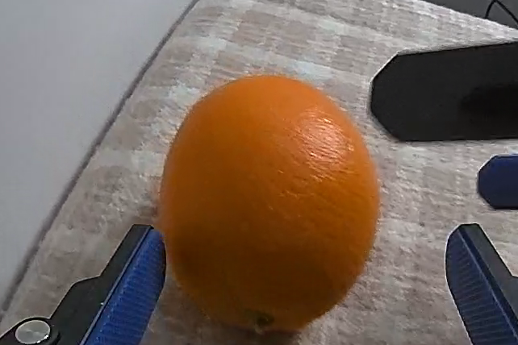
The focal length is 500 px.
Q1. What would you say the width of the large orange is? Answer in centimetres. A rough figure will do.
A1. Looks like 6 cm.

Q2. Report the depth value at the large orange. Answer in centimetres. A rough figure will do.
A2. Roughly 11 cm.

